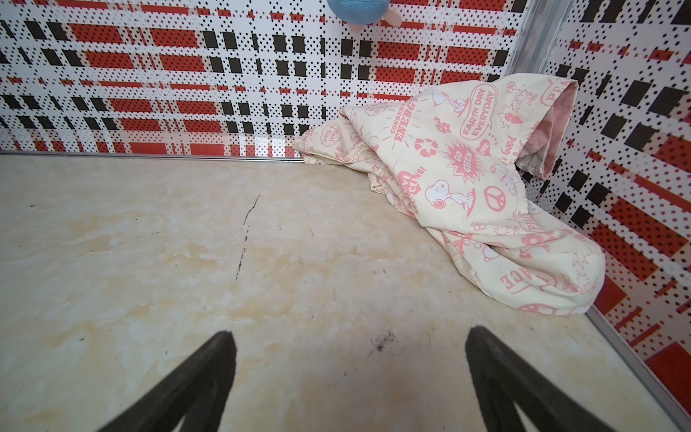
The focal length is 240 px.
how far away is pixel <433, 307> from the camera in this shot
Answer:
roughly 23.6 cm
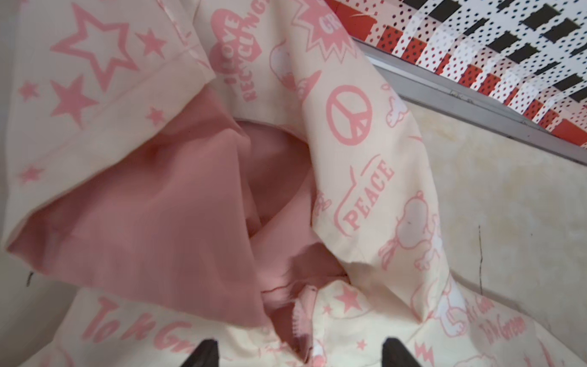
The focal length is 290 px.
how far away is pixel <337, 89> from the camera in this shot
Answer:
roughly 15.7 cm
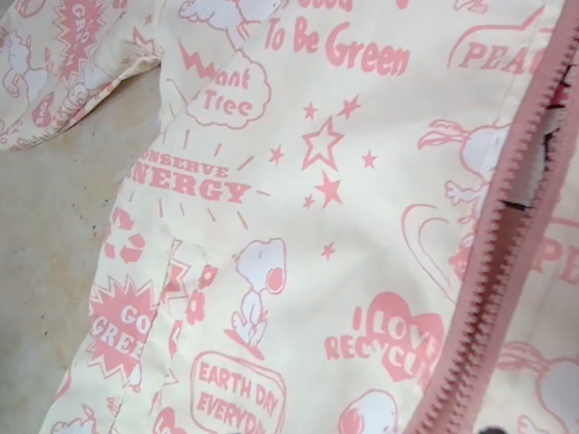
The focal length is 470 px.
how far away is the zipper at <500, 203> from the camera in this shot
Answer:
roughly 15.1 cm
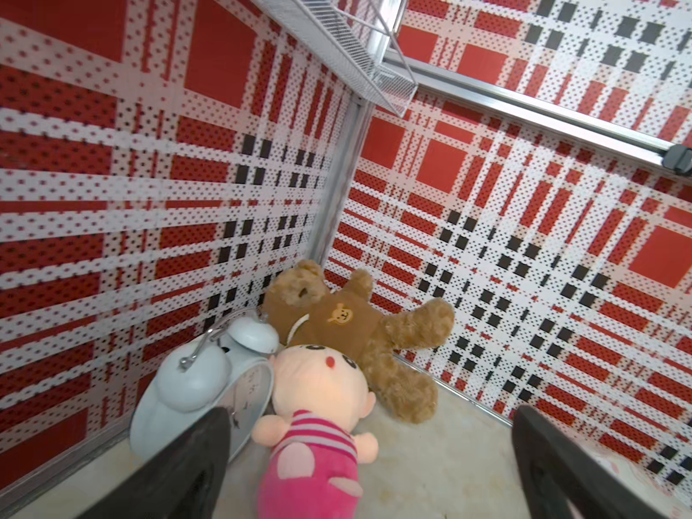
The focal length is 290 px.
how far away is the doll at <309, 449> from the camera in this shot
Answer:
roughly 25.8 cm
